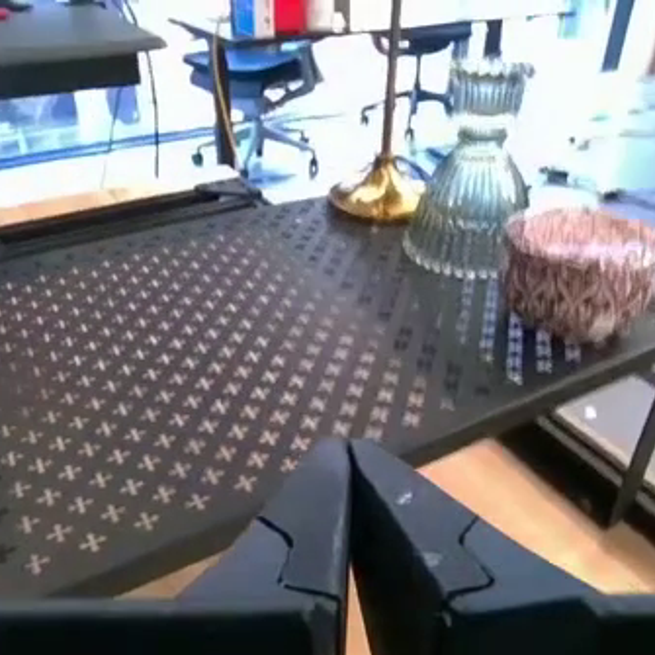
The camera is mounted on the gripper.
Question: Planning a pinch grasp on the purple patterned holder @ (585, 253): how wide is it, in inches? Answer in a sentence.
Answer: The purple patterned holder @ (585, 253) measures 2.4 inches across.

